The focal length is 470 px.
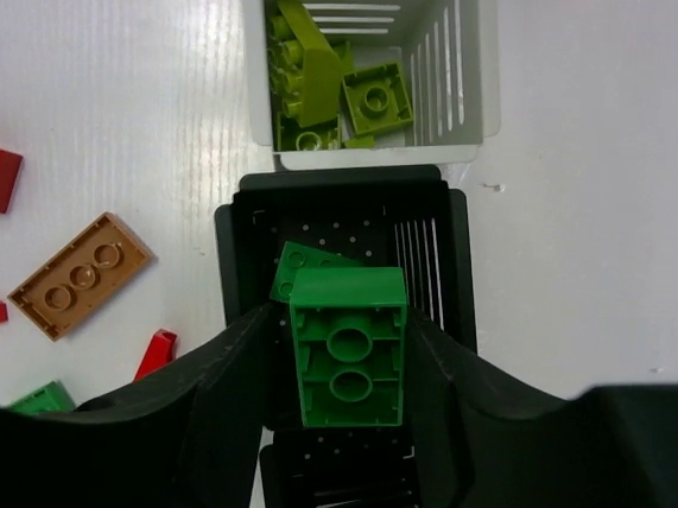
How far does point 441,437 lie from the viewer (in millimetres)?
83

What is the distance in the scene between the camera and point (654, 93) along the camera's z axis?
274 mm

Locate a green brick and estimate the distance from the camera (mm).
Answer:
(350, 367), 138 mm

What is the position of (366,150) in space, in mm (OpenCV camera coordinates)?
(9, -35, 157)

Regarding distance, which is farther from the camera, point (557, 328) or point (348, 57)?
point (557, 328)

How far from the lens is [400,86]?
239 mm

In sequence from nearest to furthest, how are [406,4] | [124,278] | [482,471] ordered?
[482,471]
[406,4]
[124,278]

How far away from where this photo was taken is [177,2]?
246mm

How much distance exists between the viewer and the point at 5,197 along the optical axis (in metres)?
0.238

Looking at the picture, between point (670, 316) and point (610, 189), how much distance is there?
0.298 ft

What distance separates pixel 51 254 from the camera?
24.6 centimetres

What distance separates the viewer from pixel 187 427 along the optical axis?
0.248ft

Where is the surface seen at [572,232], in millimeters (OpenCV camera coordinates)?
(140, -13, 272)

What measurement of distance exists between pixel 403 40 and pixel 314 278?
161mm

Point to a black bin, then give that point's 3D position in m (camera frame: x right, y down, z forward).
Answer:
[450, 260], at (0.040, 0.002, 0.167)

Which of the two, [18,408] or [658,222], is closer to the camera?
[18,408]

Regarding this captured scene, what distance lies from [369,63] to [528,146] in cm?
10.3

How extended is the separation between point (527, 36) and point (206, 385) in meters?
0.267

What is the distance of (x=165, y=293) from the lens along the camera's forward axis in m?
0.253
